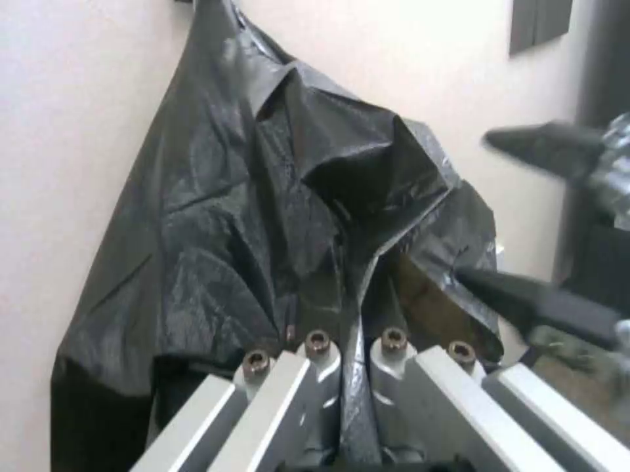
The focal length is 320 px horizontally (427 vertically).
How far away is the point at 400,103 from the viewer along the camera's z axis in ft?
1.323
